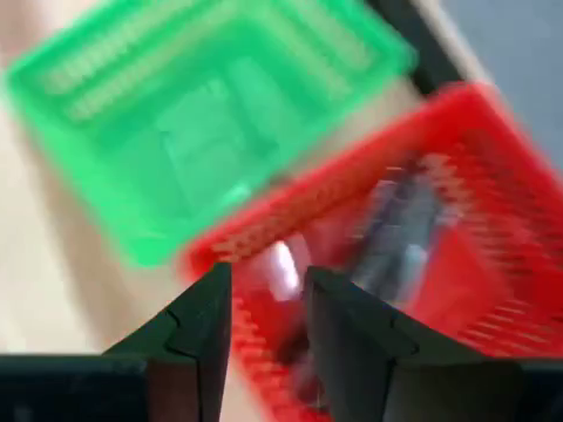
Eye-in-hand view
Operator: Which way, and how far, should the hand shift sideways to be centered on the red tray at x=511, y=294 in centimeters?
Robot: 13.0 cm to the right.
Operator: I'm the arm. In my wrist camera, how far is the red tray above or below where I'm pointing in centimeters?
Robot: 4.9 cm down.
Operator: If the end effector travels 13 cm straight along where it's pointed, does it stop short of the red tray?
Robot: No.
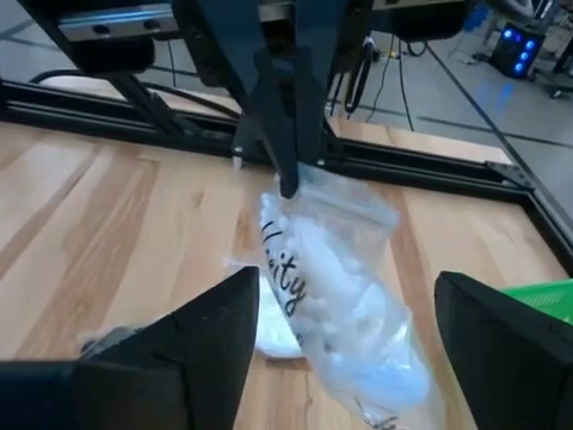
Operator: Which way, and how far, should the hand shift sideways to be centered on the green tray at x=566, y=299 in centimeters?
Robot: 24.0 cm to the right.
Operator: I'm the arm. In my wrist camera, how far is the white soft packet at x=327, y=228 above or below where I'm pointing in centimeters?
Robot: 0.5 cm up.
Operator: If the end effector travels 30 cm straight along where it's pointed, does it stop short of the green tray?
Robot: No.
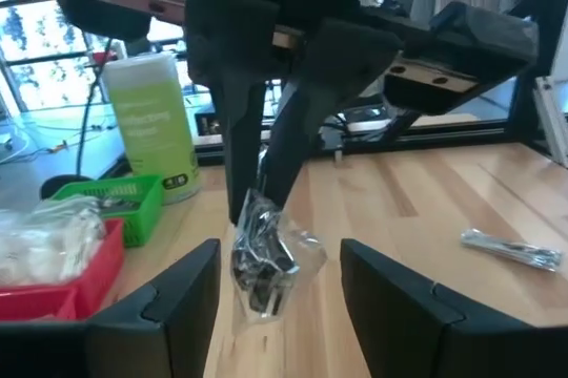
Operator: Which way, and how far, should the hand shift sideways to be centered on the small silver packet at x=541, y=257 in centimeters?
Robot: 26.4 cm to the right.
Operator: I'm the arm. In my wrist camera, how far is the small silver packet at x=541, y=257 above or below where I'm pointing in centimeters?
Robot: 11.4 cm down.
Operator: If the end effector travels 42 cm straight along where it's pointed, does it stop short of the red tray at x=92, y=285?
Robot: No.
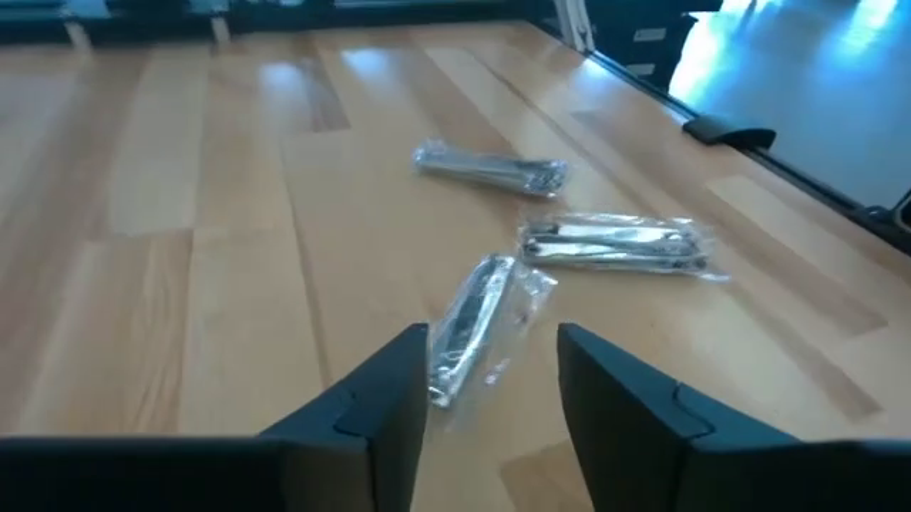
Operator: Which way, and how far, should the hand shift sideways to be centered on the small silver packet at x=527, y=177 in centimeters?
Robot: 2.5 cm to the right.
Operator: I'm the arm. In my wrist camera, how far is the small silver packet at x=527, y=177 above or below where I'm pointing in centimeters?
Robot: 1.4 cm up.
Operator: If the end effector travels 21 cm straight along where it's pointed, does it stop short of the small silver packet at x=527, y=177?
Robot: No.
